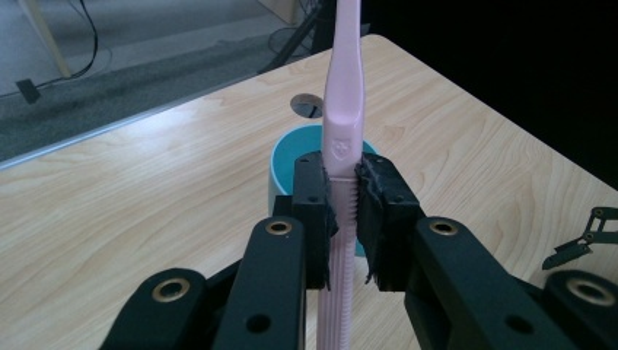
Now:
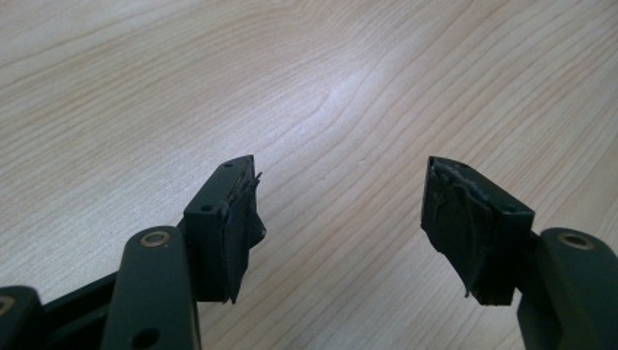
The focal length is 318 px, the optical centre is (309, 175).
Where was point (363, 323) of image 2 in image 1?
out of view
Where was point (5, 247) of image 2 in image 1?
out of view
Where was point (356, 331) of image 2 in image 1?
out of view
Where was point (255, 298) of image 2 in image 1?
out of view
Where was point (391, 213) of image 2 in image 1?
out of view
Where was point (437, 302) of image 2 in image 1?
out of view
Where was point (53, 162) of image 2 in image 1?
out of view
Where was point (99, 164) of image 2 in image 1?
out of view
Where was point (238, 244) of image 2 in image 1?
on the gripper
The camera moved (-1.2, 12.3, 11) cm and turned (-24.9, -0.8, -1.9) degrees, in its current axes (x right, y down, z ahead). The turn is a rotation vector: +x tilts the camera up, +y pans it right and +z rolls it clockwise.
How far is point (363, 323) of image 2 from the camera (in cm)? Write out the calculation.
In image 1: out of view, so can't triangulate
Depth ≈ 13.0 cm
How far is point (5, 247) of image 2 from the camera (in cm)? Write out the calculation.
In image 1: out of view, so can't triangulate
Depth ≈ 11.3 cm
